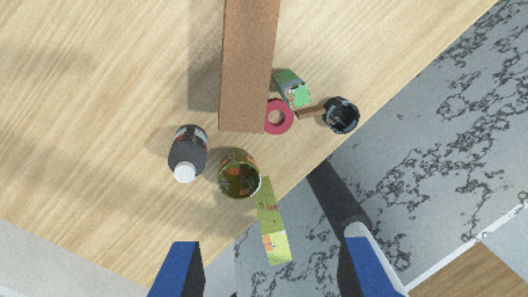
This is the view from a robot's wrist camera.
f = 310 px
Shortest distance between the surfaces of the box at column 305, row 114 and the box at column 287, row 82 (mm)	45
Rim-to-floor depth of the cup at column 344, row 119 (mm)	43
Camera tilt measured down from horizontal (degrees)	66
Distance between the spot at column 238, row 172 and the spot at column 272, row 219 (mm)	150
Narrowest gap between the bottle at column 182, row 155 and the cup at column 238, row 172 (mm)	28
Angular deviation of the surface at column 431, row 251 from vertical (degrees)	0
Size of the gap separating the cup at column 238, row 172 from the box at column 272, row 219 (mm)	11
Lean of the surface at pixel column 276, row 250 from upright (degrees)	90
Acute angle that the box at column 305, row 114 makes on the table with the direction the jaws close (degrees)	10
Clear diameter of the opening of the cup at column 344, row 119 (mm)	51
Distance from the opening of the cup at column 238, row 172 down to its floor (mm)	74
